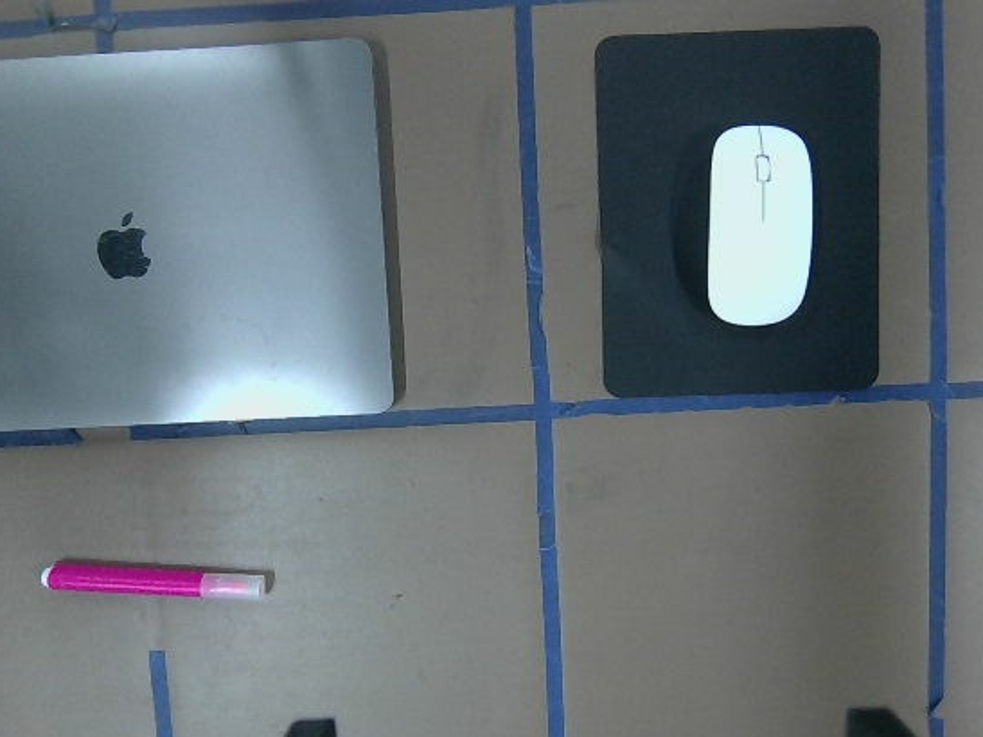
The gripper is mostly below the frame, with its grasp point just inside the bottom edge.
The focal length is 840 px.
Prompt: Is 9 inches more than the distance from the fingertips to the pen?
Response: no

